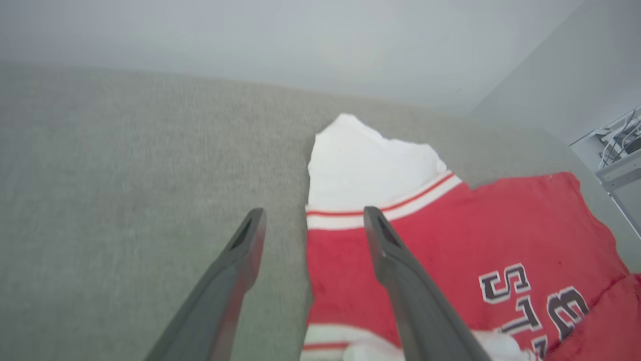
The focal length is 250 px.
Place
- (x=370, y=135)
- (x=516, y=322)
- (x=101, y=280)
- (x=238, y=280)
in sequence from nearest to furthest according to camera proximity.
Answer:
(x=238, y=280) < (x=101, y=280) < (x=516, y=322) < (x=370, y=135)

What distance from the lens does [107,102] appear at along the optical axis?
0.735 feet

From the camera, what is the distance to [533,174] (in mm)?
360

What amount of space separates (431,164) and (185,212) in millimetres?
260

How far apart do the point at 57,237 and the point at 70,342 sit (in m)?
0.07

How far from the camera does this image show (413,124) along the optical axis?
344 millimetres

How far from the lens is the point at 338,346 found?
0.15m

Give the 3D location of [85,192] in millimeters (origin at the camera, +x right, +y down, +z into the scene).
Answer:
(-169, 16, 170)

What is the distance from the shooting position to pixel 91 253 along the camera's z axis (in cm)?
14.8

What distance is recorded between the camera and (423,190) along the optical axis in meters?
0.27

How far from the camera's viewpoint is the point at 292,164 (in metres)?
0.23

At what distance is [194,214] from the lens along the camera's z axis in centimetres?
18.0

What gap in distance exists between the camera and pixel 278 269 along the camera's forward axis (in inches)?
6.80

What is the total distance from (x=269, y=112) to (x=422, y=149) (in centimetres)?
18.9

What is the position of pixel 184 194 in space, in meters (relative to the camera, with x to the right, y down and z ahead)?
(-0.104, 0.019, 0.187)

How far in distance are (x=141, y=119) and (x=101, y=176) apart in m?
0.07

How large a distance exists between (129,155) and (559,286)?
1.394 ft

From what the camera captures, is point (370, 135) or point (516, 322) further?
point (370, 135)

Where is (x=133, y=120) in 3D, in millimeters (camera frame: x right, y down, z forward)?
(-170, -46, 219)

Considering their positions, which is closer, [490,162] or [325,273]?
[325,273]

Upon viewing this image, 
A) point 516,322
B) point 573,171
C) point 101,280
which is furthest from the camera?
point 573,171

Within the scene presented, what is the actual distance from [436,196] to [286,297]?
0.19m

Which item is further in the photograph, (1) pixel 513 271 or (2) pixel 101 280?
(1) pixel 513 271
